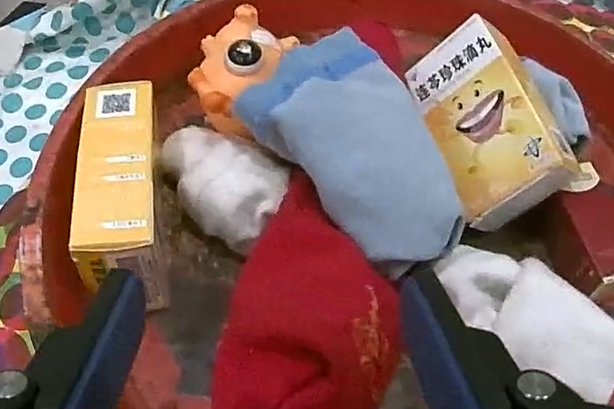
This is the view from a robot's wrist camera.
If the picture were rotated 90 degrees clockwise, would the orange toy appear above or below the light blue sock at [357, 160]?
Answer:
above
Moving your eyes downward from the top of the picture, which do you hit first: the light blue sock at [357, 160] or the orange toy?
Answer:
the orange toy
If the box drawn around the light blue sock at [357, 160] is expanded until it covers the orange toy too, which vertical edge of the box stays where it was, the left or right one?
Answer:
right
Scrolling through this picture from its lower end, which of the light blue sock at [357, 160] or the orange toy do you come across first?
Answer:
the light blue sock
